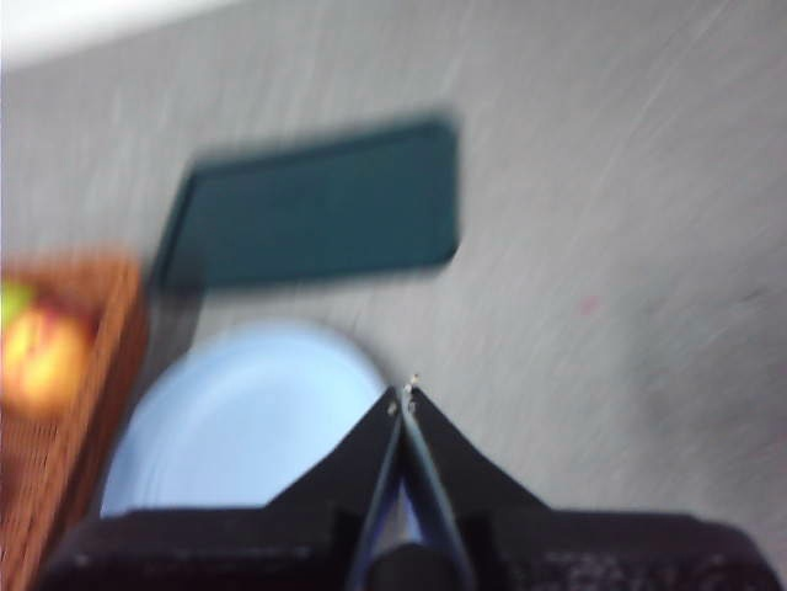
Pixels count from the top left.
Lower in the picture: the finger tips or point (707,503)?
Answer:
point (707,503)
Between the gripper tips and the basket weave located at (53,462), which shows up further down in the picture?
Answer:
the basket weave located at (53,462)
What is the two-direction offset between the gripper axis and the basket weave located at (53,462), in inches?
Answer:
left: 8.5 in and down: 5.9 in
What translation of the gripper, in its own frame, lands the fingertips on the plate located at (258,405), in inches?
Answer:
left: 4.0 in, down: 5.6 in and forward: 8.7 in
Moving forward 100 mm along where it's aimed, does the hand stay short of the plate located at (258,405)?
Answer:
yep
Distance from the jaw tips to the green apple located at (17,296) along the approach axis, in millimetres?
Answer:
293 mm
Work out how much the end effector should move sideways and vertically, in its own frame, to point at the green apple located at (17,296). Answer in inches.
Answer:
left: 11.9 in and down: 3.4 in
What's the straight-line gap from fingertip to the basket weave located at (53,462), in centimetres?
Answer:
31.2 cm
